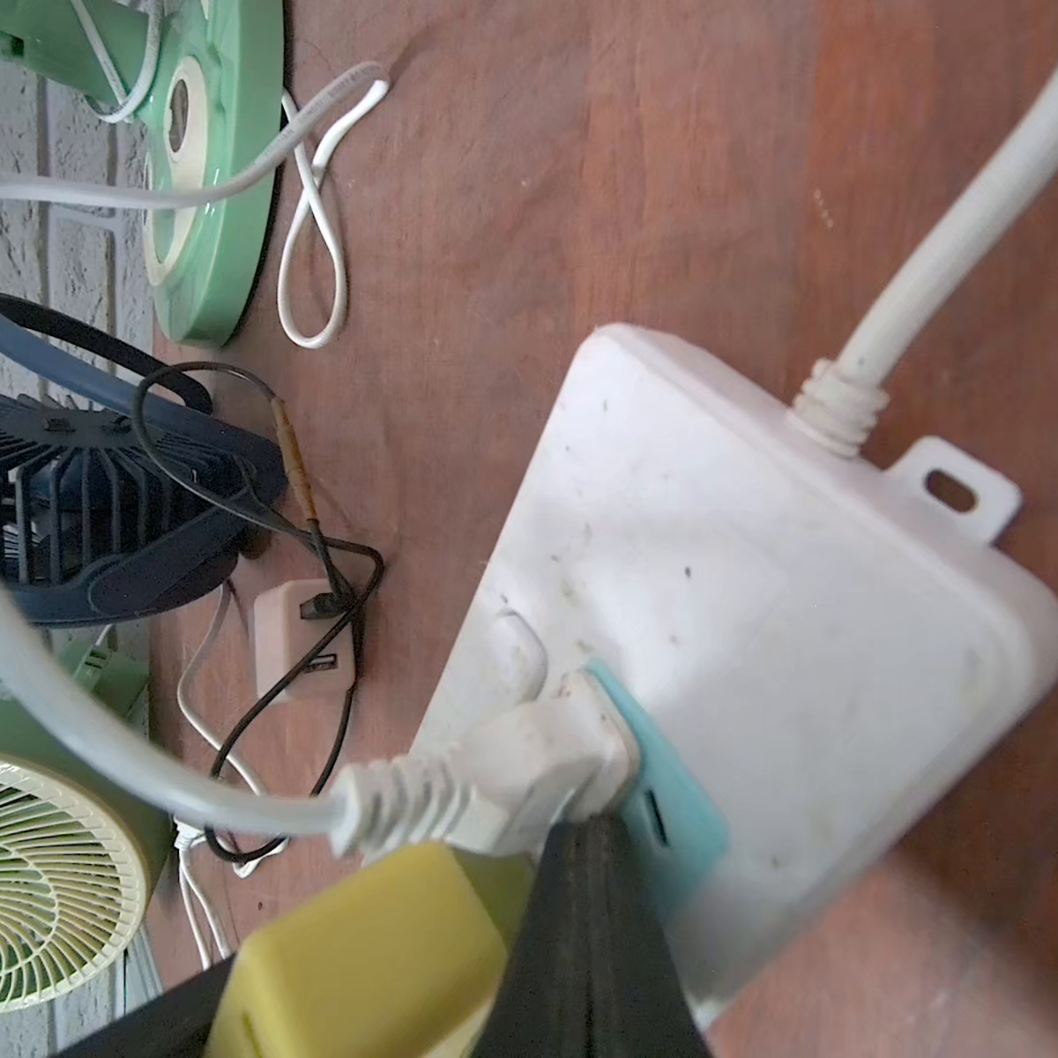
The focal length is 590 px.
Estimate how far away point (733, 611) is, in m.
0.080
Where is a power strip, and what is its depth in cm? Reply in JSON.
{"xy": [811, 633], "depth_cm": 7.3}
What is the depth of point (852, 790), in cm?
7.1
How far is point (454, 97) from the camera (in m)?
0.177
